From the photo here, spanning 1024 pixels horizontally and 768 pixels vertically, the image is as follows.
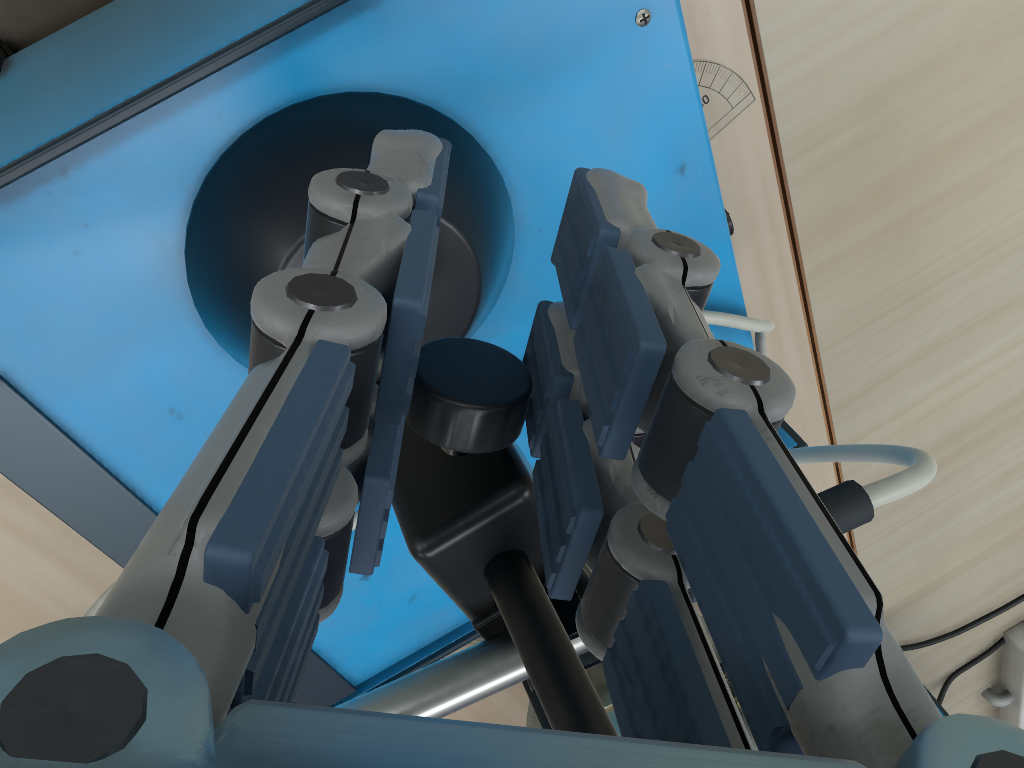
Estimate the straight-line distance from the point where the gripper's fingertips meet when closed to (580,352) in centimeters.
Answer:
2.5

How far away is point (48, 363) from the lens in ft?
0.833

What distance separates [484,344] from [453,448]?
0.080 ft

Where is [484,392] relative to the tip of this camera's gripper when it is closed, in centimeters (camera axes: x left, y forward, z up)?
(0.1, 0.7, -1.3)

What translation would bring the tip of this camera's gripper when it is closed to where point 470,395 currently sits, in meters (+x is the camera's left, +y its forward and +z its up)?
(0.004, 0.005, -0.014)

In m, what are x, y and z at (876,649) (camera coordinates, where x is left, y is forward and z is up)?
(-0.031, 0.071, -0.022)

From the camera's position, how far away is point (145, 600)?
0.062 metres

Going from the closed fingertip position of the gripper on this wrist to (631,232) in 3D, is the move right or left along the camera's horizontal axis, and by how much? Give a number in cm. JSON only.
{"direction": "right", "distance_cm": 2.3}

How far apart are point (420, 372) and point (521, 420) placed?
2.1cm

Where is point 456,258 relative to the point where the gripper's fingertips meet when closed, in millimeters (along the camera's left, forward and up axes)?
(12, 100, 25)

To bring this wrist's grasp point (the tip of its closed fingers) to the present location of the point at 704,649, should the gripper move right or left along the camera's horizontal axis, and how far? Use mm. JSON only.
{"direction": "right", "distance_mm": 27}

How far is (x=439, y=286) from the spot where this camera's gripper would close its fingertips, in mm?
106

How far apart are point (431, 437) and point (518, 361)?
0.078 feet

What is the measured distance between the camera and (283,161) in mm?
230

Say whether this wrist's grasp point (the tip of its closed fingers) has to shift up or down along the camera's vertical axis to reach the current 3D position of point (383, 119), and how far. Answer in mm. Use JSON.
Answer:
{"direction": "up", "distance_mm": 63}

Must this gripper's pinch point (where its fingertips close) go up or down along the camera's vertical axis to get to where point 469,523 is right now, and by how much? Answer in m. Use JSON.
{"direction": "down", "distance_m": 0.038}

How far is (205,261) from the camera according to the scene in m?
0.242

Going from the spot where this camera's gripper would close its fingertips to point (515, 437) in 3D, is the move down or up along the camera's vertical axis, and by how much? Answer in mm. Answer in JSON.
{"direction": "down", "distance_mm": 22}

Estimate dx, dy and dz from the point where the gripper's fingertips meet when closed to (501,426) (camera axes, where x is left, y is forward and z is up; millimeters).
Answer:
(-2, 8, -19)

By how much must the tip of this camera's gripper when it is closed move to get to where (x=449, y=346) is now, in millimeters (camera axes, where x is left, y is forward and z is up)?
(8, 17, -4)
